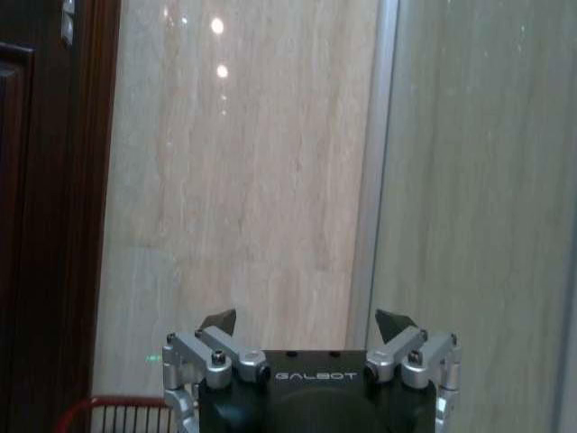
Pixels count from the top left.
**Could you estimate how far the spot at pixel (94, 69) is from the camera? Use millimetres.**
I'd say 512 mm.

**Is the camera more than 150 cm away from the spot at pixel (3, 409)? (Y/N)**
N.

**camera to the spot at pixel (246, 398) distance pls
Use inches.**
The camera is 4.6 in from the spot at pixel (246, 398).

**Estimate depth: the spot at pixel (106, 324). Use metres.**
Its depth is about 0.545 m.

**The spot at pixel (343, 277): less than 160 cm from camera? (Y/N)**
Y.

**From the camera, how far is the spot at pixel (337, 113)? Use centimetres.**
It's about 62.7 cm away.

